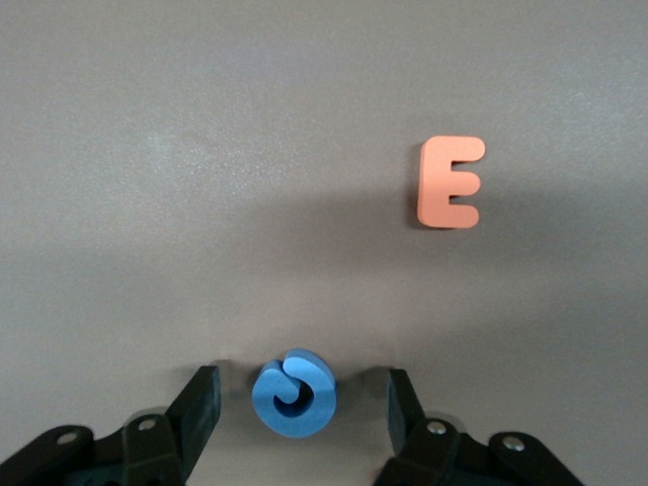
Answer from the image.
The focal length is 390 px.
Give the straight-line distance between the curled blue letter and the tool tip. Tell me briefly. -> 16 mm.
